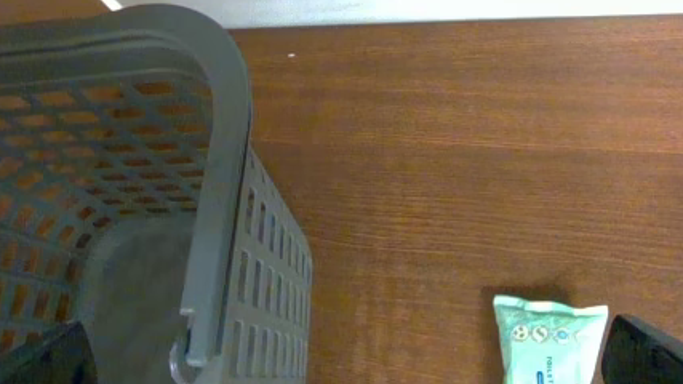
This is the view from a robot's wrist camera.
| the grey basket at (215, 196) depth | 0.216 meters |
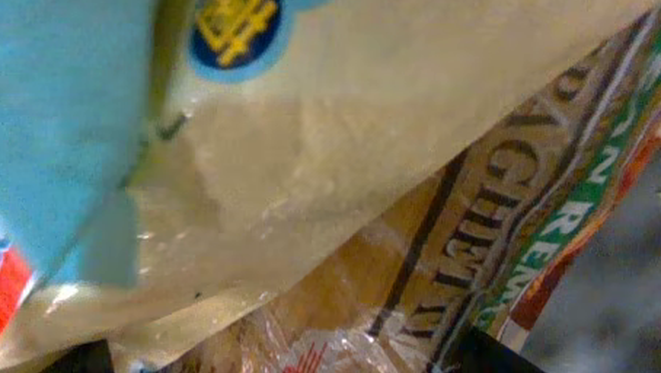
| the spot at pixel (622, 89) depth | 0.075 meters |
